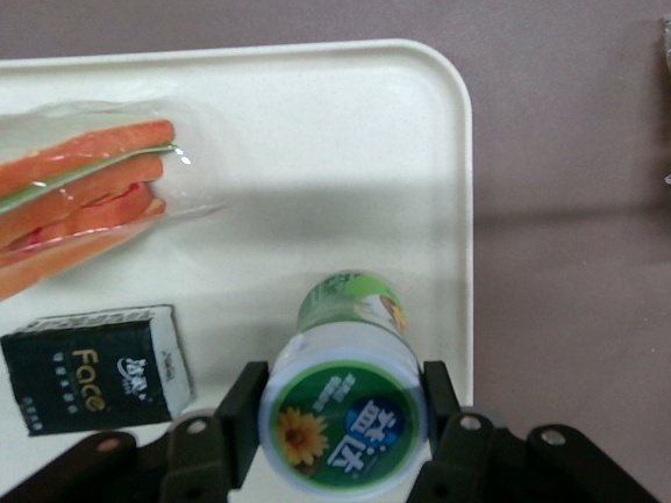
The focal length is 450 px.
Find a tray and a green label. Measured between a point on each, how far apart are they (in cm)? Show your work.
Tray: at (340, 139), depth ≈ 21.5 cm
Green label: at (344, 421), depth ≈ 13.7 cm
Gap in the image plane ≈ 10.1 cm
Depth gap = 21.5 − 13.7 = 7.8 cm
Total distance = √(gap in the image plane² + depth gap²) = √(10.1² + 7.8²) = 12.8 cm
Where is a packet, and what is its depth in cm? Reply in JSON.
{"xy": [94, 171], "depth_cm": 17.9}
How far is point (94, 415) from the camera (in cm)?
21.2
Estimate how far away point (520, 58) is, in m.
0.208
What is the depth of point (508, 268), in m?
0.229
